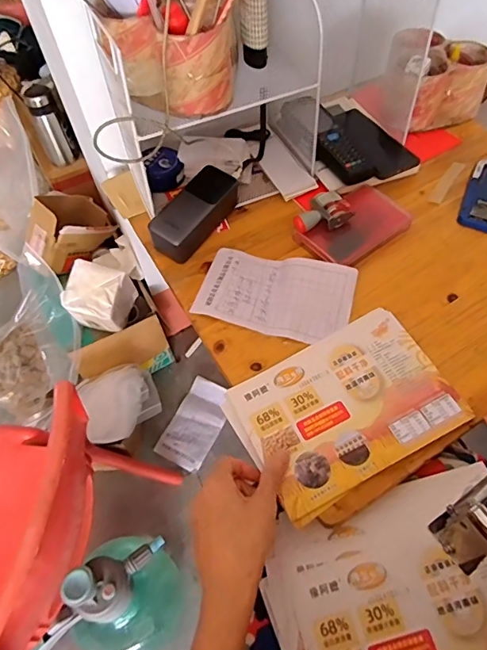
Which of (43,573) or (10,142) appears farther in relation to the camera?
(10,142)

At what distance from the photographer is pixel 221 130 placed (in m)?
0.697

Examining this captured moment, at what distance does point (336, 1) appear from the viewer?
0.641m

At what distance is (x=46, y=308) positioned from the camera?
900mm

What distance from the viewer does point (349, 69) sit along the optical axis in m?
0.723

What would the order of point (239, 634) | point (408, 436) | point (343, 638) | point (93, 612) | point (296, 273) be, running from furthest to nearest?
point (93, 612)
point (296, 273)
point (408, 436)
point (343, 638)
point (239, 634)

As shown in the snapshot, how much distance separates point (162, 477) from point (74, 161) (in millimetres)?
726

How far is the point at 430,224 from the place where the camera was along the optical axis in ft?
1.963

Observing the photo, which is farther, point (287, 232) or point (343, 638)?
point (287, 232)

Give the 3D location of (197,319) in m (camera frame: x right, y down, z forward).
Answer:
(-0.053, -0.009, 0.548)

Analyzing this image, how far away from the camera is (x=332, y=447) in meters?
0.463

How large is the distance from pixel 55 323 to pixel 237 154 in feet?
1.575

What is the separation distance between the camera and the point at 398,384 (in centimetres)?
49.3

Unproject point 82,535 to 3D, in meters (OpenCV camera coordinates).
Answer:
(-0.204, 0.263, 0.623)

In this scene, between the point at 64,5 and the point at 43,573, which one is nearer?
the point at 64,5

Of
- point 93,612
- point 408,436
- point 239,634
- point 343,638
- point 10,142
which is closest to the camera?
point 239,634

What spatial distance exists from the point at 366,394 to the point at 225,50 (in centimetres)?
39.3

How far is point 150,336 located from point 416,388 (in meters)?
0.550

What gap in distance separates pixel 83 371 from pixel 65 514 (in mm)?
315

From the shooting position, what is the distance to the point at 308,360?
1.673ft

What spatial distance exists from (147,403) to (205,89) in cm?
56.4

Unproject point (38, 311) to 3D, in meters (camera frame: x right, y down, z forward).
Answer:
(-0.394, -0.029, 0.902)

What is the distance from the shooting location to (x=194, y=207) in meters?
0.572
